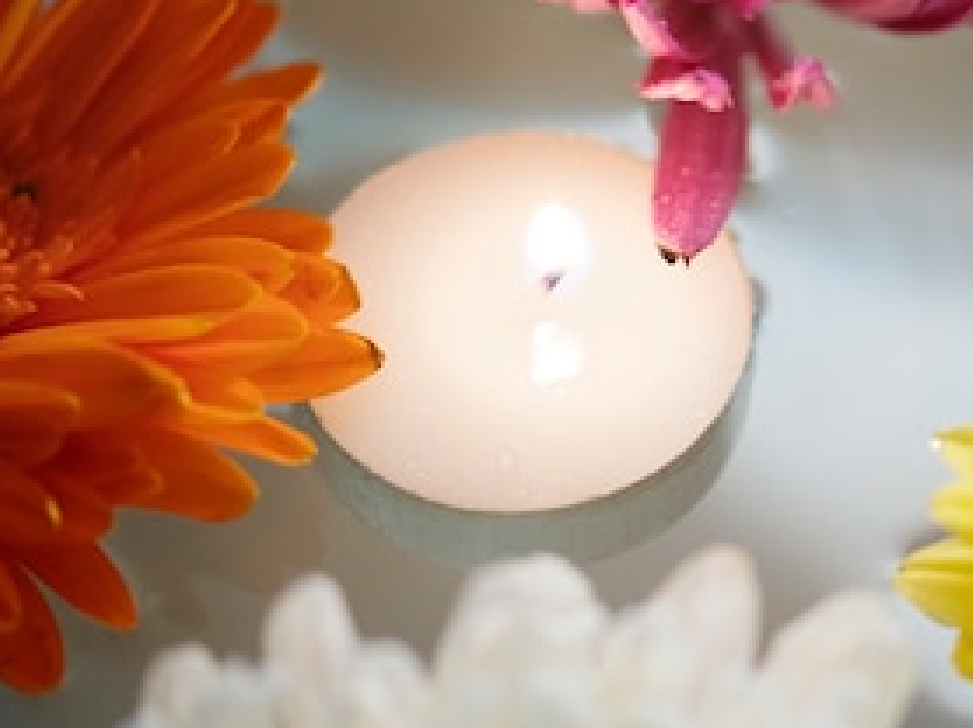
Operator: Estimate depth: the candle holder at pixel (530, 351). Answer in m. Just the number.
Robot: 0.342
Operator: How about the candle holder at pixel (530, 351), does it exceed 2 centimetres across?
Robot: Yes
